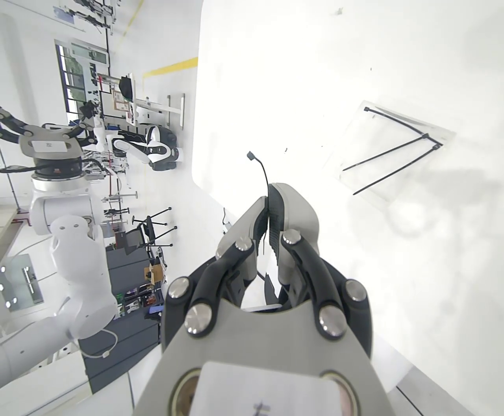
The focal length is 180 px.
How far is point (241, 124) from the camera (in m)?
0.431
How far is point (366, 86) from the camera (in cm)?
22.7
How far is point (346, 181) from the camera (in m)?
0.257
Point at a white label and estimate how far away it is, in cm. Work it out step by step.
Position in the image: (228, 390)
Opposite edges: (197, 388), (338, 388)
Span in pixels = 338 - 197 = 141 px
Actual span ≈ 3.5 cm
Depth = focal length * actual span / span in pixels = 180 * 3.5 / 141 = 4.5 cm
